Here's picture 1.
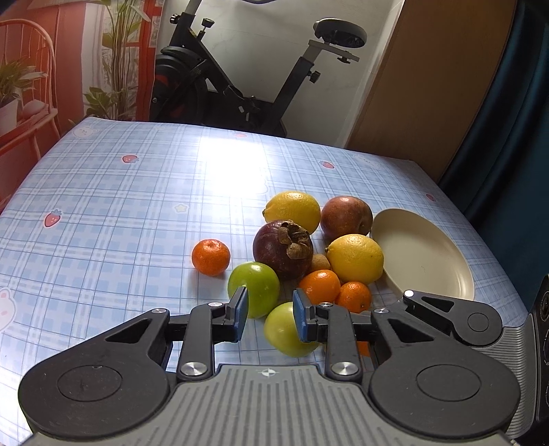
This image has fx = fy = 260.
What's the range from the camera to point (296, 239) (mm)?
244 millimeters
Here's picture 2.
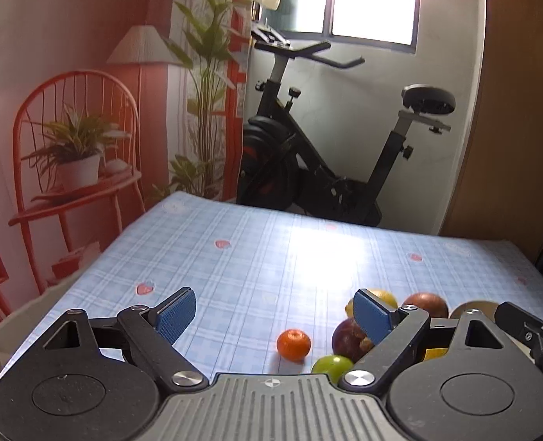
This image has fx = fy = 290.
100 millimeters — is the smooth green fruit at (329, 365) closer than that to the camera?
no
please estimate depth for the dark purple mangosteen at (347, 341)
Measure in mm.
284 millimeters
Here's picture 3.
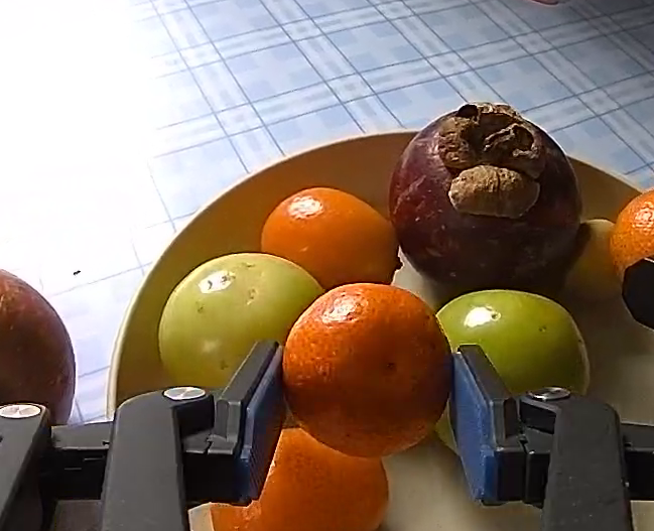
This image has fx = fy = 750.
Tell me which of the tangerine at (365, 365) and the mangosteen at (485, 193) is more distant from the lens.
the mangosteen
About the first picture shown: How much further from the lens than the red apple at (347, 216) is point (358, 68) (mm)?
767 millimeters
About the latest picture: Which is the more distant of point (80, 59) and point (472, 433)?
point (80, 59)
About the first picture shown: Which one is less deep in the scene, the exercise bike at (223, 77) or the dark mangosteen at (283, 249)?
the dark mangosteen
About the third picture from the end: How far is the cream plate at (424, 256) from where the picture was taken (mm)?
354 millimeters
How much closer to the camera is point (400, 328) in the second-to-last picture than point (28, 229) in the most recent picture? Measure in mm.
187 millimeters
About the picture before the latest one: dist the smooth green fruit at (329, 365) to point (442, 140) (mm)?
1299 millimeters
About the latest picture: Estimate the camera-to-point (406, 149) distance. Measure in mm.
244 millimeters
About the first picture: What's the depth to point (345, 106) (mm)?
1227 millimeters
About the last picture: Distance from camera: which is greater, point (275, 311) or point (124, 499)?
point (275, 311)
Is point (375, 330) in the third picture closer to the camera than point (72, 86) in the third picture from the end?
yes
